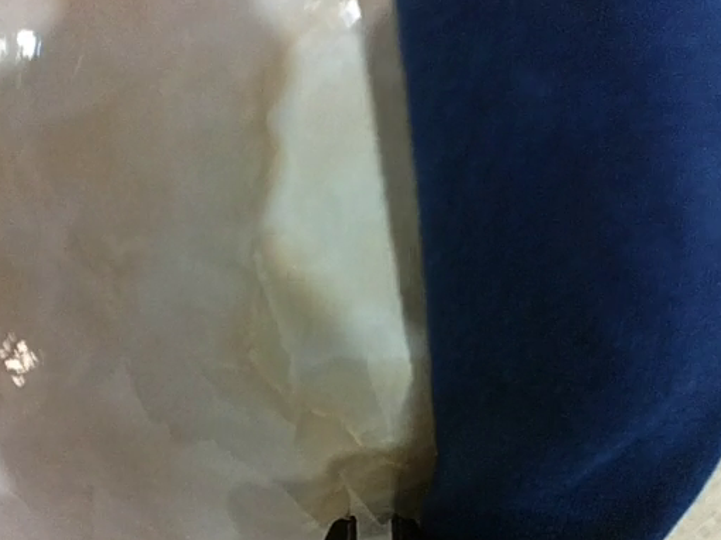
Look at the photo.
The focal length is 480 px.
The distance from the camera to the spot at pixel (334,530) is 8.2 cm.
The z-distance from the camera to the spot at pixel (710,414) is 9.3 cm.
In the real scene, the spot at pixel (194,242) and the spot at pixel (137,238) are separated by 0.8 cm, point to point.
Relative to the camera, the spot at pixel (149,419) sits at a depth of 7.2 cm.
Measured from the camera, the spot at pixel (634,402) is 8.3 cm away.
